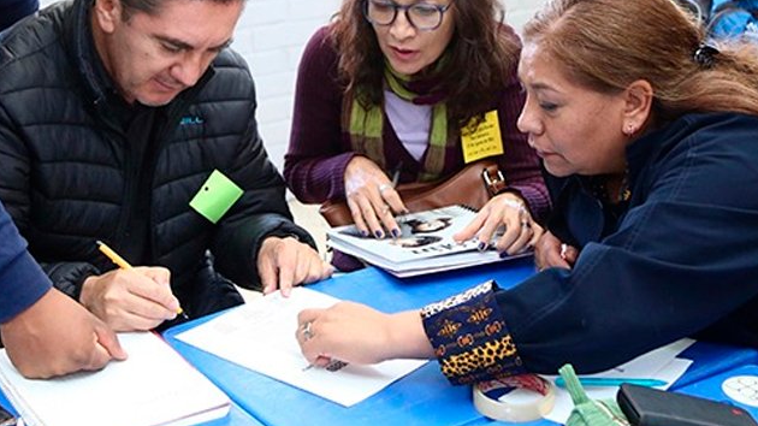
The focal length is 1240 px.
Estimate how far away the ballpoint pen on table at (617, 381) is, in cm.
152.9
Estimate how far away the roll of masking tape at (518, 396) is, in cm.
146.2
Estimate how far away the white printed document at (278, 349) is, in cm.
164.3
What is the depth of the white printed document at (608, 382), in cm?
156.0
